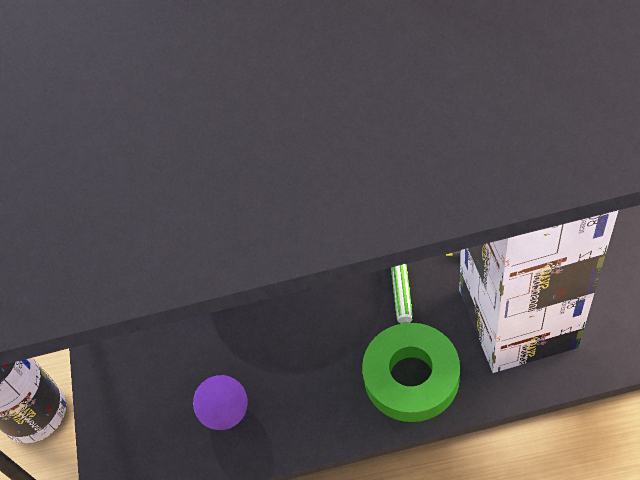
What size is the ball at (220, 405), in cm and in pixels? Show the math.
Real span ≈ 3.8 cm
Endpoints: (220, 375), (220, 429)
Span in the image = 429 − 375 = 54 px
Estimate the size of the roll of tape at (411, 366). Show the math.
Real span ≈ 7.4 cm
Endpoints: (411, 323), (411, 421)
Span in the image = 421 − 323 = 98 px
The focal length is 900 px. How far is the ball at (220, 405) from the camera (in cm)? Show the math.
Distance = focal length × real span ÷ span in the image = 900 × 3.8 ÷ 54 = 63.3 cm
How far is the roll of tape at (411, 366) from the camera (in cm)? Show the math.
Distance = focal length × real span ÷ span in the image = 900 × 7.4 ÷ 98 = 68.0 cm
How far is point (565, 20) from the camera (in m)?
0.501
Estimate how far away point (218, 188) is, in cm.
46.6
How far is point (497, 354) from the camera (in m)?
0.648
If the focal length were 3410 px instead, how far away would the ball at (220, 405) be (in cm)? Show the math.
Distance = focal length × real span ÷ span in the image = 3410 × 3.8 ÷ 54 = 240.0 cm
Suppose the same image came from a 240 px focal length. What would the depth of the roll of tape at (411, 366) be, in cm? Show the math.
Distance = focal length × real span ÷ span in the image = 240 × 7.4 ÷ 98 = 18.1 cm
